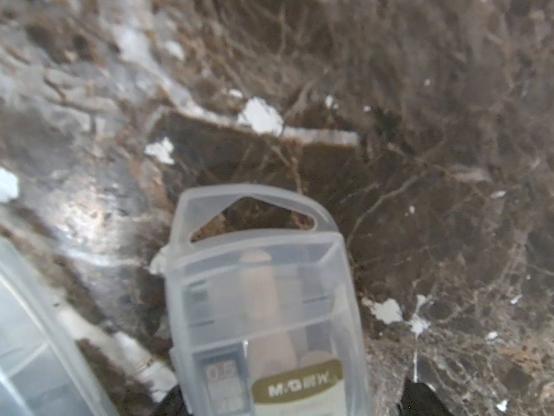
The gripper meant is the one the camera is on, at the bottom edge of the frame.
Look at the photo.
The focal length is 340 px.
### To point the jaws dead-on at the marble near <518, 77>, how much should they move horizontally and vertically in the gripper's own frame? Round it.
0.06 metres to the right; 0.08 metres up

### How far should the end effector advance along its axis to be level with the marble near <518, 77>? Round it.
Approx. 0.03 metres

